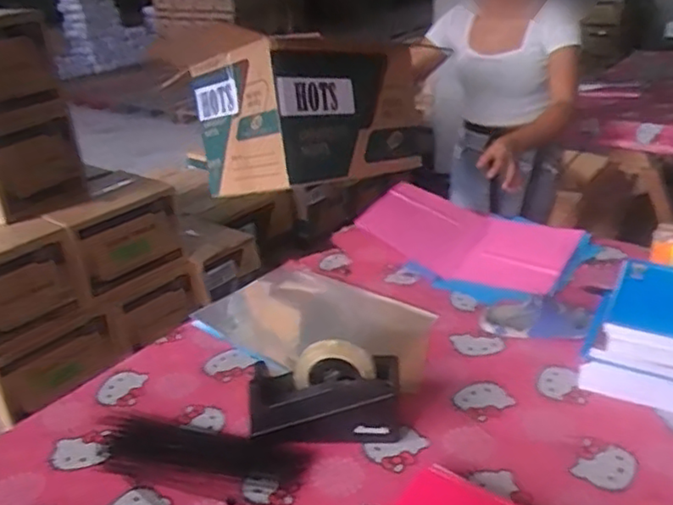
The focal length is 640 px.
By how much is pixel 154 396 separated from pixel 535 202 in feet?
4.540

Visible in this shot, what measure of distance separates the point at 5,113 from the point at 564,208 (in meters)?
2.110

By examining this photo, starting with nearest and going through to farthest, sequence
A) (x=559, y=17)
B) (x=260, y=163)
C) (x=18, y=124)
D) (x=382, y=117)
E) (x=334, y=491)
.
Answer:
(x=334, y=491), (x=260, y=163), (x=382, y=117), (x=559, y=17), (x=18, y=124)

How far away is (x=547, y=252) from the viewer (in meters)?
1.407

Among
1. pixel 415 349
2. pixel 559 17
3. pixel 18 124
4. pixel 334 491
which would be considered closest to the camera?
pixel 334 491

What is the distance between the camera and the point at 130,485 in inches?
33.15

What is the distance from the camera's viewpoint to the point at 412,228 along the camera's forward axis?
1.520 m

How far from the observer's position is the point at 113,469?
0.871m

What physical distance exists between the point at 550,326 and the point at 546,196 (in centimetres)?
102.4

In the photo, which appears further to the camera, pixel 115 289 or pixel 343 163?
pixel 115 289

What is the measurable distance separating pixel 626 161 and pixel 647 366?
5.979ft

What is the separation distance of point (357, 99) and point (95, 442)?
0.973m

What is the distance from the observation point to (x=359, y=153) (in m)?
1.525

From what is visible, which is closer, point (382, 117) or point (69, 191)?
point (382, 117)

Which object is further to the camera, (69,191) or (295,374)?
(69,191)

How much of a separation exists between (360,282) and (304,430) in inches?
19.09

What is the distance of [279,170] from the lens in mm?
1365

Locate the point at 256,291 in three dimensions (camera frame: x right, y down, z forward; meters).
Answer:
(-0.158, 0.076, 1.271)

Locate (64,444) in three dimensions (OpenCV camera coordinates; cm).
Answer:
(-38.4, 27.2, 91.0)

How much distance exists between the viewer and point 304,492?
80.5 cm

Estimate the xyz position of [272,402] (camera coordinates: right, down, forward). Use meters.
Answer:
(-0.086, 0.202, 0.866)

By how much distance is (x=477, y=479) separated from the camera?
0.805m

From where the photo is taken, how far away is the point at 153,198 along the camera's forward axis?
2.433m
